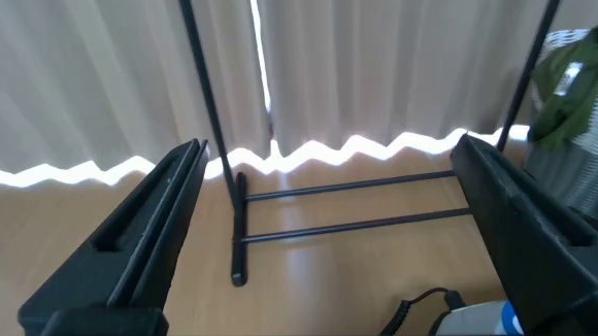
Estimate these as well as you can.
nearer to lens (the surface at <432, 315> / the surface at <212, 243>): the surface at <432, 315>
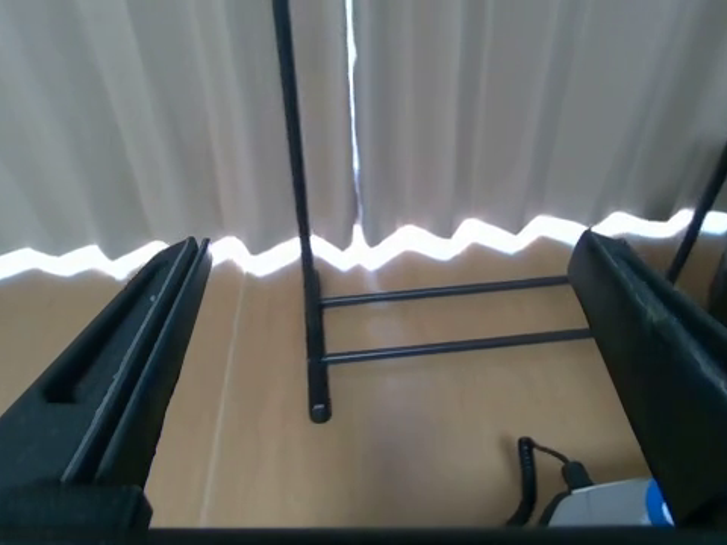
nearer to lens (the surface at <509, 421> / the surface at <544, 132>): the surface at <509, 421>
